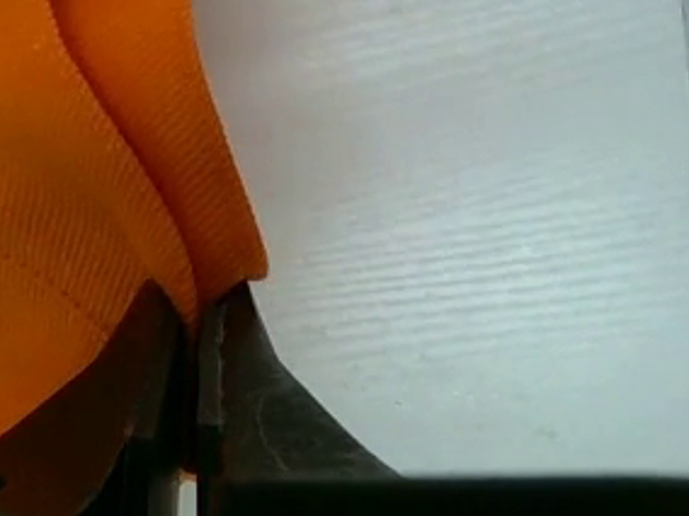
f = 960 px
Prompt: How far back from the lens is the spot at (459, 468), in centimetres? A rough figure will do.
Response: roughly 28 cm

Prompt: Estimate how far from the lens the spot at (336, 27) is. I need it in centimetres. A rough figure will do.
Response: roughly 23 cm

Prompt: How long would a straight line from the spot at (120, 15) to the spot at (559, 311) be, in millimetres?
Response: roughly 139 mm

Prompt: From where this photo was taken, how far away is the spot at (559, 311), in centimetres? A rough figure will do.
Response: roughly 26 cm

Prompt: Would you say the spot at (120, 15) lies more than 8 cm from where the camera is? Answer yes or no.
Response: yes

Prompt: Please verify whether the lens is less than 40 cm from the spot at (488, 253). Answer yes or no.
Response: yes

